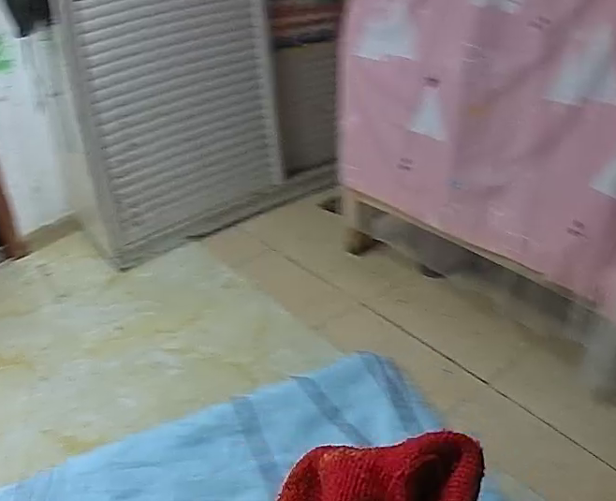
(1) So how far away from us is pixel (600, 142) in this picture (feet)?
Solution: 3.8 ft.
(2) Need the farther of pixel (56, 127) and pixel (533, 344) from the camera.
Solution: Pixel (56, 127).
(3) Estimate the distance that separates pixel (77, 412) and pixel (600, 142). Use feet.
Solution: 4.9 ft.
